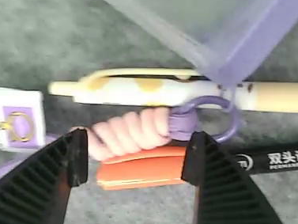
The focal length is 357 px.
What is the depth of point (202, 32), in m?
0.143
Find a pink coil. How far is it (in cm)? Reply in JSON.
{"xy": [129, 131], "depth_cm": 15.4}
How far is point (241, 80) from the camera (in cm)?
14.2
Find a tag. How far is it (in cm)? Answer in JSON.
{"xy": [10, 119], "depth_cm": 16.6}
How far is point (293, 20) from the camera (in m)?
0.134
